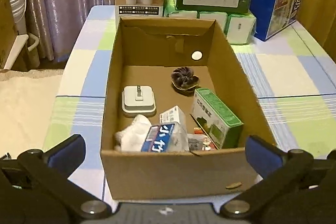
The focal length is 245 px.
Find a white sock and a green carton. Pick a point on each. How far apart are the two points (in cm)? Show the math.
White sock: pixel (133, 135), depth ≈ 36.9 cm
Green carton: pixel (217, 117), depth ≈ 38.9 cm
Gap in the image plane ≈ 13.6 cm
Depth gap = 38.9 - 36.9 = 2.0 cm
Distance = √(gap in the image plane² + depth gap²) = √(13.6² + 2.0²) = 13.7 cm
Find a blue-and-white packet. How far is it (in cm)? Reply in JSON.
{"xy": [161, 138], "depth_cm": 34.8}
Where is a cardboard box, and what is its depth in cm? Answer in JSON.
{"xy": [179, 172], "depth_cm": 28.4}
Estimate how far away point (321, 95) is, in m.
0.546
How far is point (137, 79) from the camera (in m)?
0.552
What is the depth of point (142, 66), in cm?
58.9
